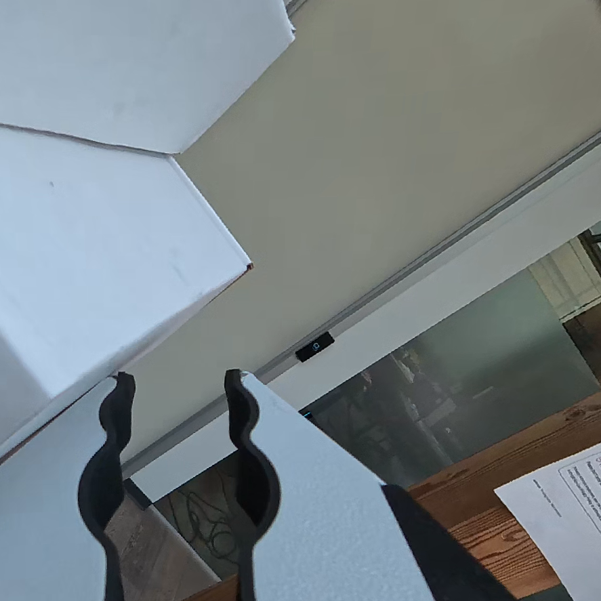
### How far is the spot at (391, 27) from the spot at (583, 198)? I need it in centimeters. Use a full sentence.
The direct distance between the spot at (391, 27) and the spot at (583, 198) works out to 81.3 cm.

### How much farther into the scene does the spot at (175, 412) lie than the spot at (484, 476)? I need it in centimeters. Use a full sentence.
The spot at (175, 412) is more remote from the camera than the spot at (484, 476) by 142.8 cm.

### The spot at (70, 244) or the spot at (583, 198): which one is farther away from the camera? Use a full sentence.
In this photo, of the spot at (70, 244) and the spot at (583, 198), the more distant one is the spot at (583, 198).

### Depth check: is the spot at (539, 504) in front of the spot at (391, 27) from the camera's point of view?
yes

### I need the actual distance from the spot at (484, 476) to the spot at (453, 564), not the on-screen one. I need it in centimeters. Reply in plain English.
Straight-line distance, the spot at (484, 476) to the spot at (453, 564): 92.7 cm.

